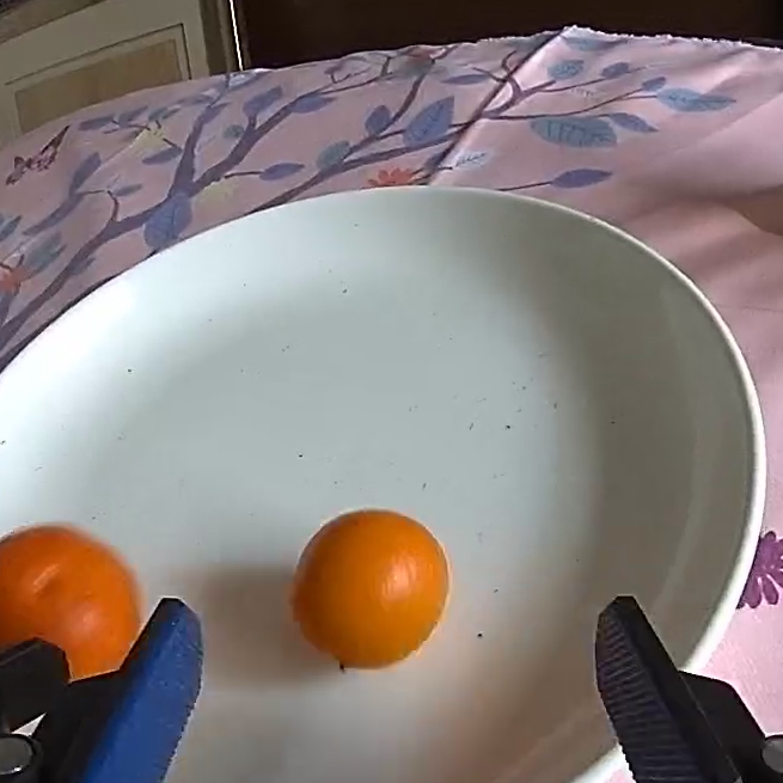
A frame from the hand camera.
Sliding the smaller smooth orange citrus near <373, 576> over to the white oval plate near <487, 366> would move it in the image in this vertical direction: up.
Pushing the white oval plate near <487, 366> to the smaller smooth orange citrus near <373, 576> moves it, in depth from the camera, closer
